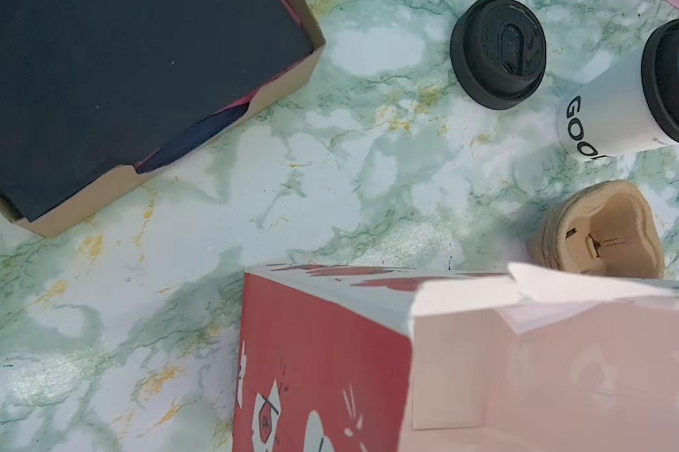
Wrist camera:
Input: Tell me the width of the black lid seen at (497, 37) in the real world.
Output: 3.4 inches.
